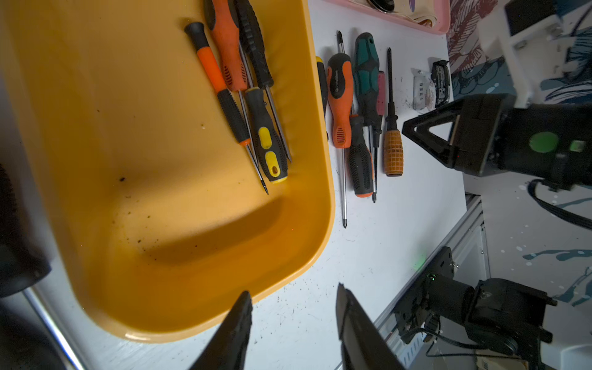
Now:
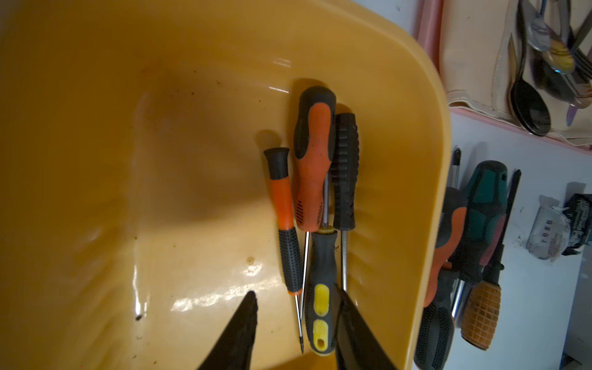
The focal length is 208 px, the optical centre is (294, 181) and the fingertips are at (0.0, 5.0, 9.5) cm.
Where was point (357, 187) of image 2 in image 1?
[266, 52]
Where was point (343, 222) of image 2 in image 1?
[263, 78]
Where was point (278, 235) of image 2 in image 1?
[217, 99]
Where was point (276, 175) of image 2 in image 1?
[199, 44]
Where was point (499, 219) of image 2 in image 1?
[378, 73]
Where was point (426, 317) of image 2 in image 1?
[352, 156]
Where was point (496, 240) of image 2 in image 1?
[386, 97]
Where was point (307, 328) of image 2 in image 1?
[261, 164]
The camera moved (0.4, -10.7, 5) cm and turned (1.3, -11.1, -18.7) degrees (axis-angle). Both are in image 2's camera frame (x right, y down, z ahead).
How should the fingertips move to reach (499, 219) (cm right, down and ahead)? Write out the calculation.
In image 1: (378, 73)
Lens distortion: small, but non-square pixels can throw off triangulation
Depth: about 18.4 cm
Right of the camera: about 18.3 cm
Down from the camera: about 3.2 cm
From the fingertips = (right, down, depth) - fingertips = (18.3, 3.2, 18.4) - (0.0, 5.0, 9.5) = (18.3, -1.8, 8.9) cm
Is that point where the fingertips would close? no
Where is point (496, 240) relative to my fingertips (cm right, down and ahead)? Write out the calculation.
In image 1: (386, 97)
Lens distortion: small, but non-square pixels can throw off triangulation
Depth: about 19.9 cm
Right of the camera: about 19.4 cm
Down from the camera: about 5.3 cm
From the fingertips = (right, down, depth) - fingertips = (19.4, 5.3, 19.9) - (0.0, 5.0, 9.5) = (19.4, 0.3, 10.4) cm
Is that point where the fingertips would close? no
